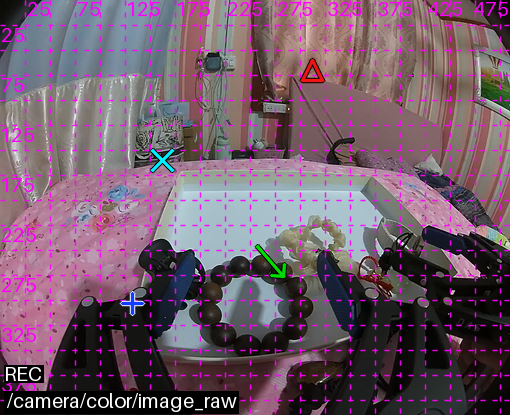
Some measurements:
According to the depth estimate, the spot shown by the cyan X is 29.1 inches from the camera.
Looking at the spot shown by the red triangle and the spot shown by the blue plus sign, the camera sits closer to the spot shown by the blue plus sign.
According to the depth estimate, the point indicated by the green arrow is 6.3 inches from the camera.
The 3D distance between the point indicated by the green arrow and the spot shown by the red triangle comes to 51.7 inches.
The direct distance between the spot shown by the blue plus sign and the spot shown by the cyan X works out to 31.0 inches.
